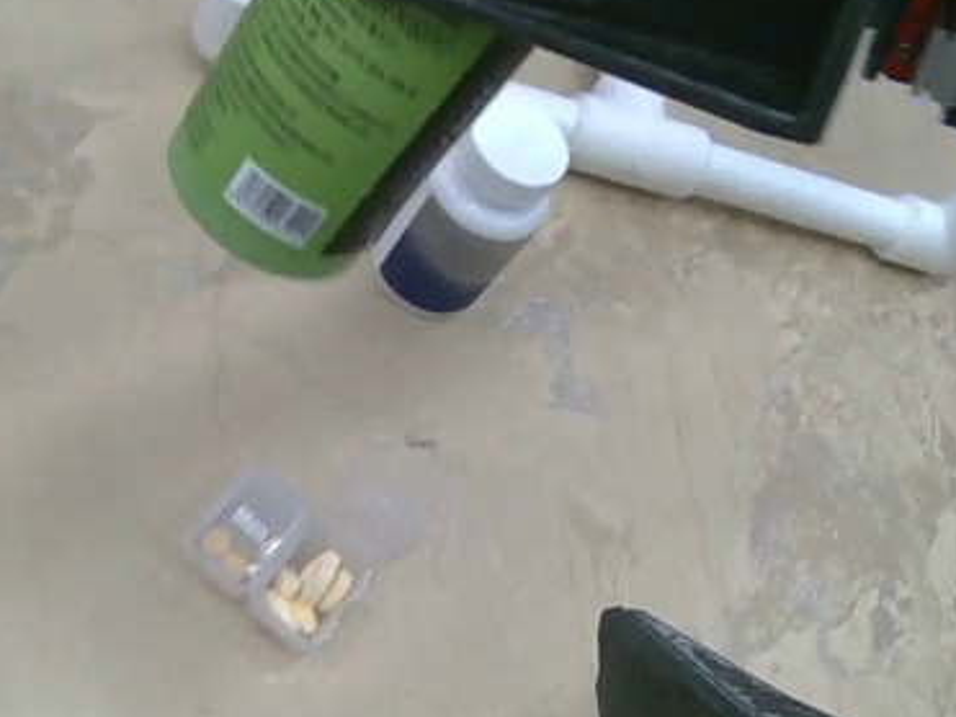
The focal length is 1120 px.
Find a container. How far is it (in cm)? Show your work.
Position in the image: (480, 215)
Edges: (400, 300), (553, 122)
Span in pixels = sqrt((553 - 400)^2 + (300 - 122)^2) = 235 px
Actual span ≈ 9.2 cm
Depth = focal length * actual span / span in pixels = 1120 * 9.2 / 235 = 43.8 cm
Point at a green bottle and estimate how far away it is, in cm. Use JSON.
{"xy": [336, 76], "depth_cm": 19.8}
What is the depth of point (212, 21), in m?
0.450
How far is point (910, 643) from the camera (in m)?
0.479
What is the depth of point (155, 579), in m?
0.382
